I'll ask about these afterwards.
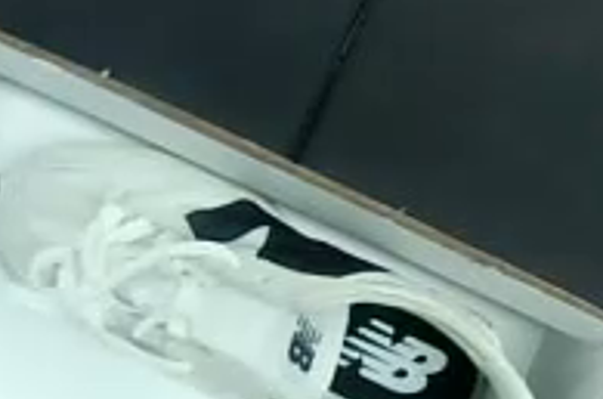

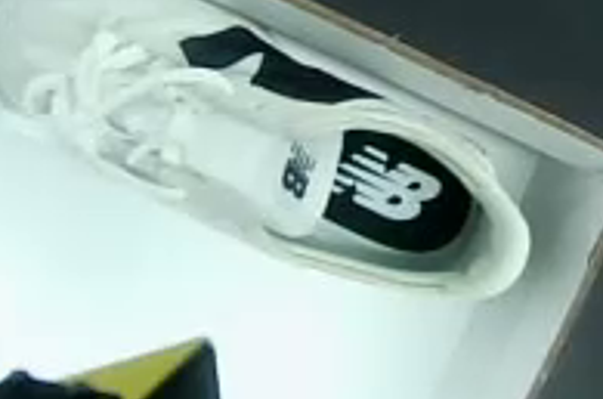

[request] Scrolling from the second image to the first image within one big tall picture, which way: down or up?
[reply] up
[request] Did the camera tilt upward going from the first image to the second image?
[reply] no
